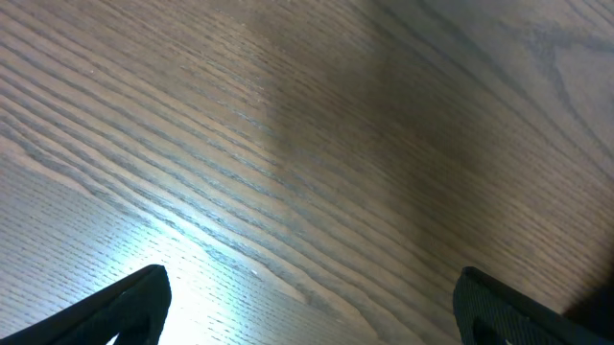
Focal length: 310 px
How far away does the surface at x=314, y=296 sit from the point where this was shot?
219 mm
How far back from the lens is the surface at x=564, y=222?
244 mm
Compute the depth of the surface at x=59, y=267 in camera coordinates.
195 mm
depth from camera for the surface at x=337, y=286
221 mm
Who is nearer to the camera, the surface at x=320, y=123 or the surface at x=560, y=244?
The surface at x=320, y=123
